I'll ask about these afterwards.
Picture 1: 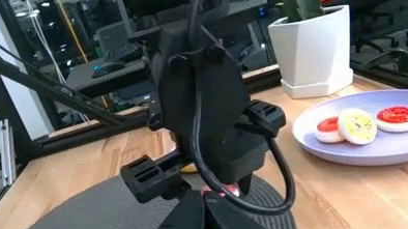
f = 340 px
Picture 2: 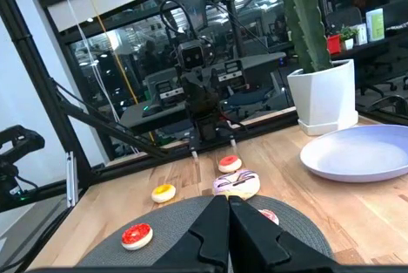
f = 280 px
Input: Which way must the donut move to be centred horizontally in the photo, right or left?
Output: right
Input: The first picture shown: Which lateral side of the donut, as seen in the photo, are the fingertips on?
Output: left
